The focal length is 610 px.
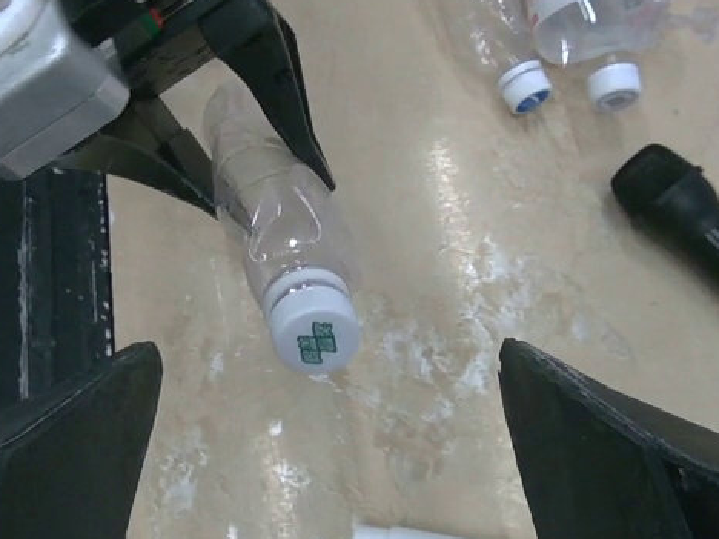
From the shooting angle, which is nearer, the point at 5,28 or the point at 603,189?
the point at 5,28

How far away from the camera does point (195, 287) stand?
0.42 metres

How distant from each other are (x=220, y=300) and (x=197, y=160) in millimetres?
165

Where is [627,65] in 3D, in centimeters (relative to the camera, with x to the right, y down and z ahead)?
(16.5, -12.6, 38.1)

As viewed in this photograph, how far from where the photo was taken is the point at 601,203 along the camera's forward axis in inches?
16.19

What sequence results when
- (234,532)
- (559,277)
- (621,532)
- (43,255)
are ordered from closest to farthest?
(621,532) < (234,532) < (559,277) < (43,255)

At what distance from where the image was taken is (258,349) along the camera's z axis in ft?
1.33

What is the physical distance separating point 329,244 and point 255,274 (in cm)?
2.9

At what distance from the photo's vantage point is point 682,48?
439mm

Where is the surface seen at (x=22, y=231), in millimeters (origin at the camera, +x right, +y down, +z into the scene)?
(-252, -29, 440)

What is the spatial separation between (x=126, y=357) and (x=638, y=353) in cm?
33.9

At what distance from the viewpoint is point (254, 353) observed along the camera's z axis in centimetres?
40.4

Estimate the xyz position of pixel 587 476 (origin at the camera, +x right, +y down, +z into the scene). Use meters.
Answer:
(0.037, 0.034, 0.099)

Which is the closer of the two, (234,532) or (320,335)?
(320,335)

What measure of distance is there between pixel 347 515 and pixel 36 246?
29.7cm

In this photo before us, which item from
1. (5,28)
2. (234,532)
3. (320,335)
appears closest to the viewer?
(5,28)

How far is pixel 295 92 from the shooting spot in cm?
23.5

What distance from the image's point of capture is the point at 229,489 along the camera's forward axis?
1.248 ft

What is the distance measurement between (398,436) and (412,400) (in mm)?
25

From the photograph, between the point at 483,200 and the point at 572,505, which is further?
the point at 483,200

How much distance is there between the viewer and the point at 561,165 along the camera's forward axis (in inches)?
16.61

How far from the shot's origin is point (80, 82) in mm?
137

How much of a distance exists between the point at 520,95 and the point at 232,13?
27.2cm
